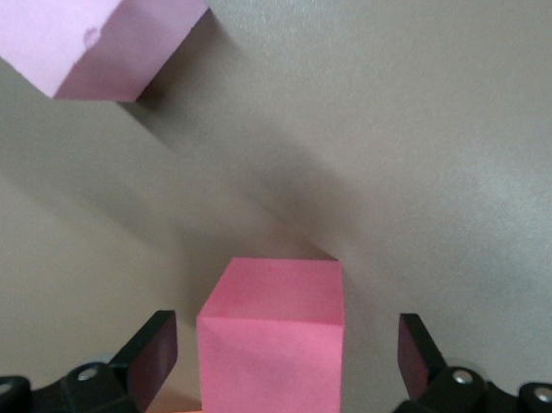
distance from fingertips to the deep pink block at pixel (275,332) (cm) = 1.6
